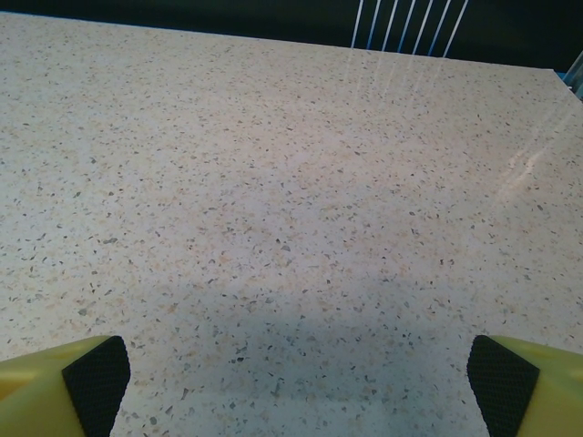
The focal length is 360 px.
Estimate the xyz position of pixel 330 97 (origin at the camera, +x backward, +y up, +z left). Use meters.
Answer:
(-0.323, 0.113, -0.034)

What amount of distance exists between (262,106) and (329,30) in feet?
0.58

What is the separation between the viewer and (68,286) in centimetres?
18.4

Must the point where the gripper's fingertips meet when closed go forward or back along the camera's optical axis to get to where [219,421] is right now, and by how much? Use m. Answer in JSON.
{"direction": "forward", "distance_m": 0.058}

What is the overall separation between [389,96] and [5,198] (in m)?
0.31

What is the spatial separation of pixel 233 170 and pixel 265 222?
5.2 centimetres

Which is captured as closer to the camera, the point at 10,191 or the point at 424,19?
the point at 10,191

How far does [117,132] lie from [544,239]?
1.021 feet

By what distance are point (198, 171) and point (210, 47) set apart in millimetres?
190

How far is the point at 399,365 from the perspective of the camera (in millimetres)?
173

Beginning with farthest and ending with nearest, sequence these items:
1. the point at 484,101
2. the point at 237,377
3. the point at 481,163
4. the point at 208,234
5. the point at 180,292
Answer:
the point at 484,101, the point at 481,163, the point at 208,234, the point at 180,292, the point at 237,377

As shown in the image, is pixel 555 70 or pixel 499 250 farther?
pixel 555 70

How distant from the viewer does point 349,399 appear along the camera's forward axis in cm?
16.1

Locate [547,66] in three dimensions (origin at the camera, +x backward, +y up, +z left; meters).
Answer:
(-0.426, 0.189, -0.308)

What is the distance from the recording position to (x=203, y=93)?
311 millimetres

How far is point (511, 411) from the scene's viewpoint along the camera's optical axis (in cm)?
7.6

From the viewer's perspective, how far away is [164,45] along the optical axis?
36.3 centimetres

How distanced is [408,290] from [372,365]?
0.05 meters

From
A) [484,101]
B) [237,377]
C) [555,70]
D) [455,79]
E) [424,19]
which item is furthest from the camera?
[555,70]

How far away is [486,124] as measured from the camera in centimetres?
31.9

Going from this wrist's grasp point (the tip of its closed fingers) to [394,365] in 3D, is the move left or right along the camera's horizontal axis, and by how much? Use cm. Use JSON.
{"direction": "right", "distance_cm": 4.8}

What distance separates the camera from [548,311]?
0.655 ft

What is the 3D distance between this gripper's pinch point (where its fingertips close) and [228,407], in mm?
82

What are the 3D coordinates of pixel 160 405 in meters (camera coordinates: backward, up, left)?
(-0.152, -0.079, 0.057)

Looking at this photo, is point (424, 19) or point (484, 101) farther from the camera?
point (424, 19)

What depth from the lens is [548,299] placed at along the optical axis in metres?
0.20

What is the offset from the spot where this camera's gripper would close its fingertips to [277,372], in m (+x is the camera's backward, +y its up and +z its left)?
(-0.073, -0.036, 0.009)
